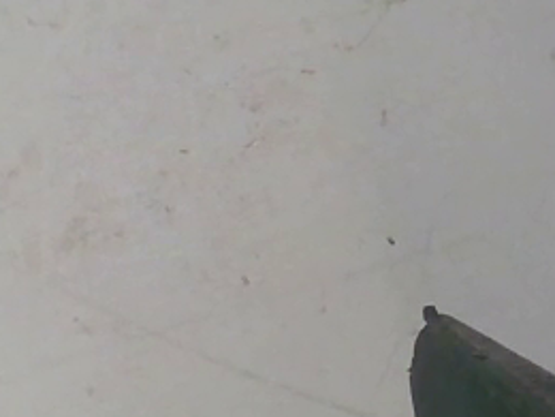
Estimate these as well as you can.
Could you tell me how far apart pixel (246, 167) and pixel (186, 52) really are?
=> Looks like 5.8 cm.
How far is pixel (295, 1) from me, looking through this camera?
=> The camera is 40.6 cm from pixel (295, 1).
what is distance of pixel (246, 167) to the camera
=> About 38.8 cm.
